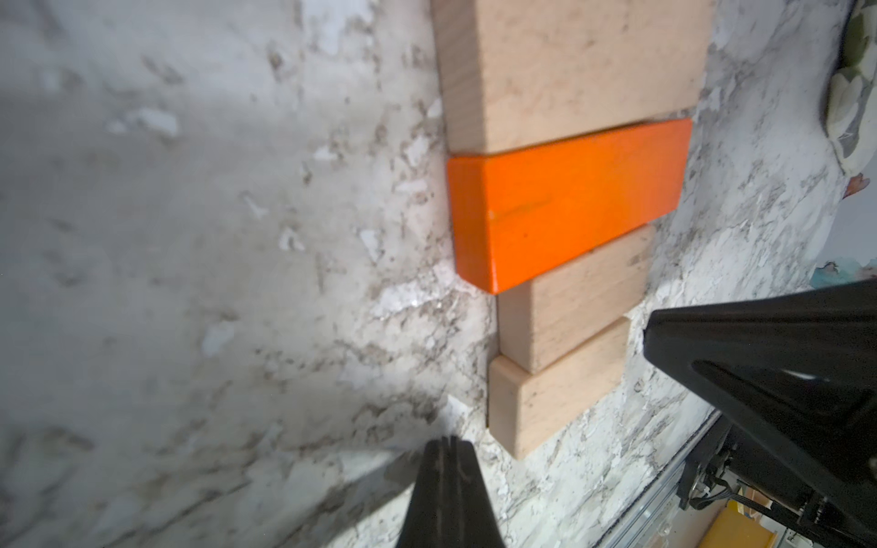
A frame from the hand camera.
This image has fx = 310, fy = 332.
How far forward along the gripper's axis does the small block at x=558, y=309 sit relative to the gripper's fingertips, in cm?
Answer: About 1.2 cm.
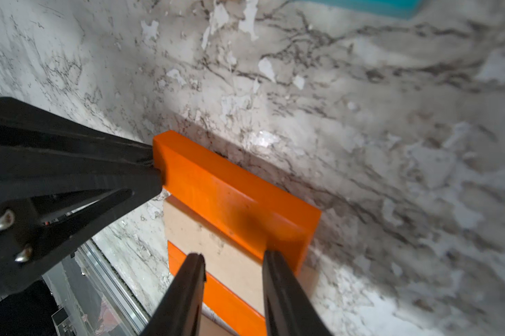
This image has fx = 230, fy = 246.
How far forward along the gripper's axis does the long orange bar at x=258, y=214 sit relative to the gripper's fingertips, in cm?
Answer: About 0.6 cm.
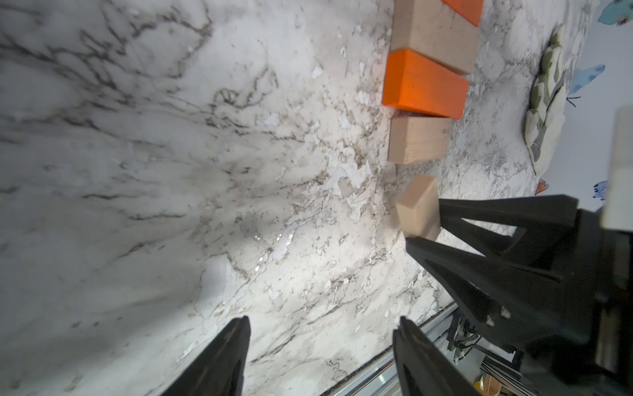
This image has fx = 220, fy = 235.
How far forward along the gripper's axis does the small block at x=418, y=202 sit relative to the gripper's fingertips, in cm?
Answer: About 6.7 cm.
